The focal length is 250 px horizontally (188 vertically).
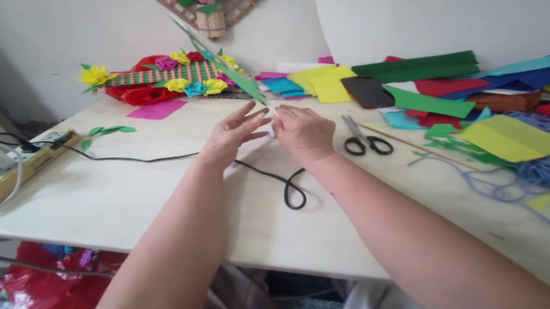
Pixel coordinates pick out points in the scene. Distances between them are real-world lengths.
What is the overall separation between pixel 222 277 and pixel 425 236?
0.347 m

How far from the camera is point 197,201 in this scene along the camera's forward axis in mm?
286

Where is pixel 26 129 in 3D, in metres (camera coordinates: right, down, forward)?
(-1.288, -0.161, 1.131)

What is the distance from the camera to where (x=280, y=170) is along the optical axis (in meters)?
0.387

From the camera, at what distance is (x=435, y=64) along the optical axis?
1.909ft

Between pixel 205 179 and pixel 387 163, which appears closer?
pixel 205 179

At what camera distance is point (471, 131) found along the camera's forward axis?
0.442 meters

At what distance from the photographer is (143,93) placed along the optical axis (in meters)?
0.590

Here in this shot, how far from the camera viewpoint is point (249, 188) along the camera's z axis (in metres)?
0.365

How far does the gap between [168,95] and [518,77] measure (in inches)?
29.40

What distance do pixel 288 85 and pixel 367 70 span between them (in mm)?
212

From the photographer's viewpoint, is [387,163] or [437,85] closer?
[387,163]

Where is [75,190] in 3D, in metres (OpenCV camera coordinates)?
(-0.311, 0.076, 0.373)

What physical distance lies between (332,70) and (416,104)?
0.799 feet

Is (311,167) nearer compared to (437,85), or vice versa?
(311,167)

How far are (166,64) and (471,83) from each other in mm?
728

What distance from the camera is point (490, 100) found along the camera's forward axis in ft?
1.602

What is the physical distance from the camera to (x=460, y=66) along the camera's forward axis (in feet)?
1.827

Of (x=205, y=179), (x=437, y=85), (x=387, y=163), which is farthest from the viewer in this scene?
(x=437, y=85)

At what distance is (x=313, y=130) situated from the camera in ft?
1.028

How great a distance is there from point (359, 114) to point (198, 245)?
1.411 ft

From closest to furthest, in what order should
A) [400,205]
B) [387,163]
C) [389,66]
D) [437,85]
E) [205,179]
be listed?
[400,205] < [205,179] < [387,163] < [437,85] < [389,66]

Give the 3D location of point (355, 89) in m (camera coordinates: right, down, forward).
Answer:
(0.196, -0.214, 0.599)
